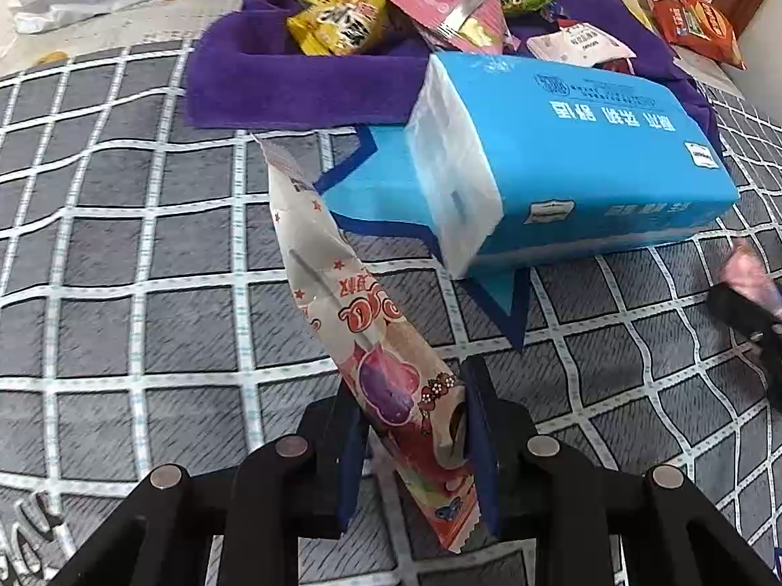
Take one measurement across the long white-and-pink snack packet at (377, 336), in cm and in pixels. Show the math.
Actual size ≈ 2.1 cm
Endpoints: (334, 362), (407, 319)
Size in the image = √((407 - 334)² + (362 - 319)²) = 85 px
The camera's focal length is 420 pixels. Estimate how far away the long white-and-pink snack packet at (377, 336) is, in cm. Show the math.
Depth = focal length · actual size / size in the image = 420 · 2.1 / 85 = 10.4 cm
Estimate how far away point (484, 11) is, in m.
0.199
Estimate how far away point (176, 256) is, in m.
0.150
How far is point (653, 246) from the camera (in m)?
0.208
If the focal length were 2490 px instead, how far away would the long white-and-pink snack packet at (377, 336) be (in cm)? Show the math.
Depth = focal length · actual size / size in the image = 2490 · 2.1 / 85 = 61.5 cm
